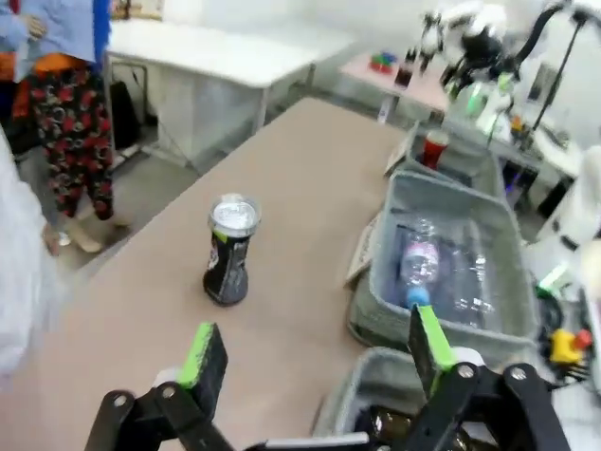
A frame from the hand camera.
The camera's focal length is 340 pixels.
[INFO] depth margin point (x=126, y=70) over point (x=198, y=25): 30.8 cm.
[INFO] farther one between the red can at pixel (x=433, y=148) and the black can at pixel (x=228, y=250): The red can.
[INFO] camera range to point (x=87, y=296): 36.7 cm.
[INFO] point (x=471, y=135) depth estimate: 158.0 cm.
